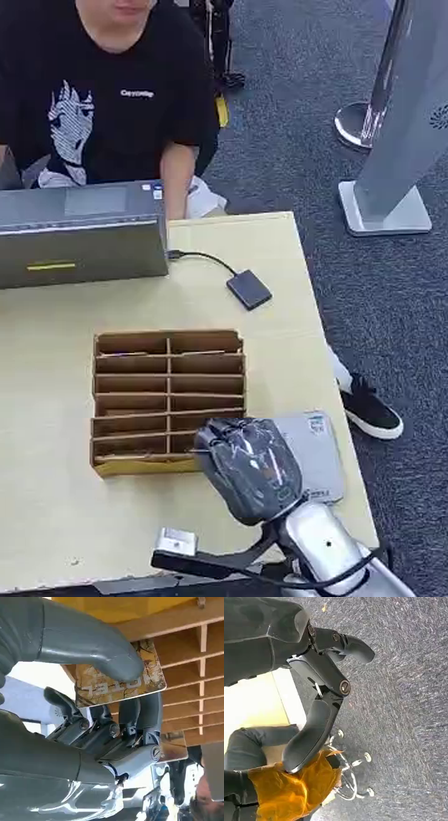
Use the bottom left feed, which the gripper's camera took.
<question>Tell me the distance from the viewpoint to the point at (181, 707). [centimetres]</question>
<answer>23.9 cm</answer>
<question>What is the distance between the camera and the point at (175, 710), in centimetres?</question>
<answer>24.1 cm</answer>
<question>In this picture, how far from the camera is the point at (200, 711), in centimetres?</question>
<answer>22.6 cm</answer>
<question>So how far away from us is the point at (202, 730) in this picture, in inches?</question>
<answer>10.2 in</answer>
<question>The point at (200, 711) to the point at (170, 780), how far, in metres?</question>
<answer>2.076 m</answer>
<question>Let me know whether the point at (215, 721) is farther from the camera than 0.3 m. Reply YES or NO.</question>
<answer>NO</answer>
